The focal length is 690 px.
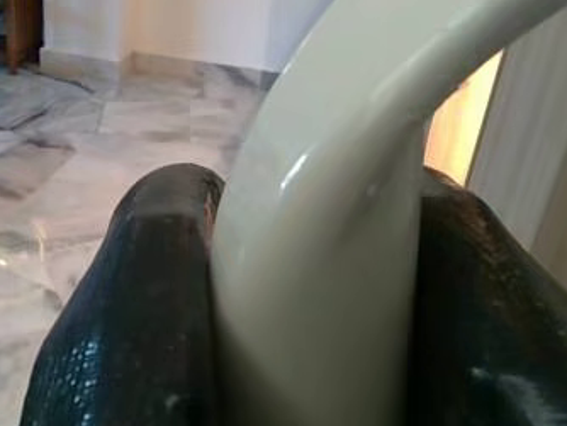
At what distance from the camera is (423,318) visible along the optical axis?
0.220 feet

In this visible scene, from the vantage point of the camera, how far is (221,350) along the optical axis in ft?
0.209

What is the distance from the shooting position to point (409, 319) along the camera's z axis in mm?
67

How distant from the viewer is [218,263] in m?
0.064

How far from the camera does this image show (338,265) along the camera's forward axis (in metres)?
0.060

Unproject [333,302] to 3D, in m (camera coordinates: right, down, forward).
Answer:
(0.004, 0.008, 0.061)

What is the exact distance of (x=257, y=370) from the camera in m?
0.063

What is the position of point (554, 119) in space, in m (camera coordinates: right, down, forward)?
(0.264, -0.093, 0.714)

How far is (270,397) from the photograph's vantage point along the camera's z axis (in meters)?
0.064

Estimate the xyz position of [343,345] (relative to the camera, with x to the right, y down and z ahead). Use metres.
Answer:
(0.005, 0.012, 0.063)

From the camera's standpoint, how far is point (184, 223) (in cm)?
7.2

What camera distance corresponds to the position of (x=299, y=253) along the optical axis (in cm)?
6.0
